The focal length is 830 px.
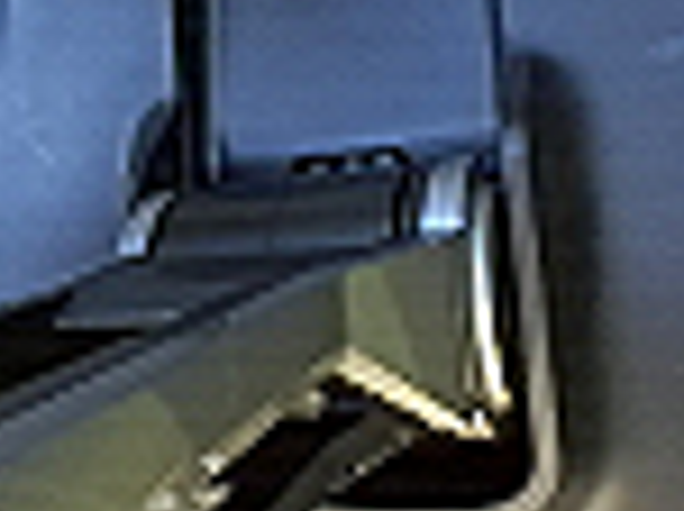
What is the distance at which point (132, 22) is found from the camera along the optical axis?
51.2cm

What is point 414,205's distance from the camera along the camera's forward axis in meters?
0.353

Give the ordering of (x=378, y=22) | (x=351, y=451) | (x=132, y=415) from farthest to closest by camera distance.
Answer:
(x=378, y=22), (x=351, y=451), (x=132, y=415)

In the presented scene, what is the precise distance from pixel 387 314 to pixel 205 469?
115 millimetres

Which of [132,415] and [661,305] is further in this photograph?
[661,305]

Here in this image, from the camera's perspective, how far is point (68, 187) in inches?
21.20

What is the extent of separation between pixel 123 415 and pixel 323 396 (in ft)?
0.440

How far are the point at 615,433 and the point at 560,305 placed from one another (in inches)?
2.47

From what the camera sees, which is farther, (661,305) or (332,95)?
(332,95)

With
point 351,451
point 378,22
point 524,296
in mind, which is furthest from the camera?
point 378,22

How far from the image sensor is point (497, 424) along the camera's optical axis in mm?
373

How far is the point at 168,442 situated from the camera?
18.2cm

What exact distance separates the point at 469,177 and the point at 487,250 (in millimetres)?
33

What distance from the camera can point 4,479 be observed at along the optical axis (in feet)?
0.462

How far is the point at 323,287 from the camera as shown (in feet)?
0.850

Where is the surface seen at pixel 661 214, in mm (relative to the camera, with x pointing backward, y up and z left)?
(-382, 19, -146)

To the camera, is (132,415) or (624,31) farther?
(624,31)

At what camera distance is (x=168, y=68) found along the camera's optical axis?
50.5 cm

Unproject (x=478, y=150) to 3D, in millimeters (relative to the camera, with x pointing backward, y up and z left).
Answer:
(-445, 57, -73)

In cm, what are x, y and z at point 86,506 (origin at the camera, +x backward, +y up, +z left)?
(-15.8, -4.7, 4.8)

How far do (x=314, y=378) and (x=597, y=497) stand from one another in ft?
0.676

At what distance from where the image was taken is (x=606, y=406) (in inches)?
15.39

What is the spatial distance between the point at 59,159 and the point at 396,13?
242mm
